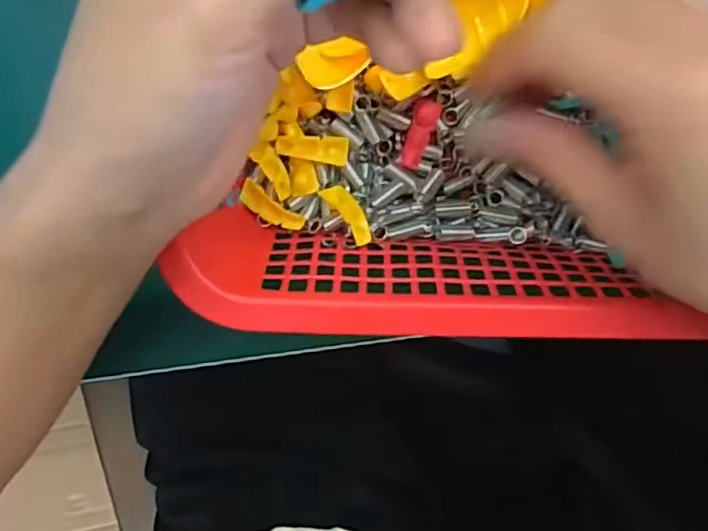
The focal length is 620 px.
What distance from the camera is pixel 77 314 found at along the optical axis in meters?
0.193

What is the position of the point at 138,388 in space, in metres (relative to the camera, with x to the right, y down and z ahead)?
(-0.170, 0.097, 0.490)

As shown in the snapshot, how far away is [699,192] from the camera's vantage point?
161 mm

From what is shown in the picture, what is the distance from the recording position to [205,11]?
0.124 meters

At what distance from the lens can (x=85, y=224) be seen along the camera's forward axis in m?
0.155

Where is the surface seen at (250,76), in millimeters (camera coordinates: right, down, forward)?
(-24, -43, 142)

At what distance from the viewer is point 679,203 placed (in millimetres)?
166

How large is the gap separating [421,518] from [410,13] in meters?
0.338

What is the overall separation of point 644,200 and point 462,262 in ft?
0.282

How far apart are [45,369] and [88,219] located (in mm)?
88

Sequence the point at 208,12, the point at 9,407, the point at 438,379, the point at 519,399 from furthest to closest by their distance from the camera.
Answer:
1. the point at 438,379
2. the point at 519,399
3. the point at 9,407
4. the point at 208,12

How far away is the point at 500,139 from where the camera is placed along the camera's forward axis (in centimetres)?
20.0

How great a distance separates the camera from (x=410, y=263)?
0.810ft

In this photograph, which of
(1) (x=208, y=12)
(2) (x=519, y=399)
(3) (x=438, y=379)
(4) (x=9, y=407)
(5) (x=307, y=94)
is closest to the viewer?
(1) (x=208, y=12)

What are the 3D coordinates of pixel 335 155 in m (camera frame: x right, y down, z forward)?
(-0.008, -0.046, 0.262)

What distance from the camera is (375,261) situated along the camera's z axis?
0.814ft

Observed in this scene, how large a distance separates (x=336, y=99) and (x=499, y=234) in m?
0.091

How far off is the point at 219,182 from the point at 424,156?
0.121 meters

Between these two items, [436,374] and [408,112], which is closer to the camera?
[408,112]

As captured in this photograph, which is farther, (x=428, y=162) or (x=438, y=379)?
(x=438, y=379)

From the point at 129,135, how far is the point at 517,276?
0.511ft

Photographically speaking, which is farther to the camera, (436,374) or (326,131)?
(436,374)

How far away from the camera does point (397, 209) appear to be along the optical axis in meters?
0.264
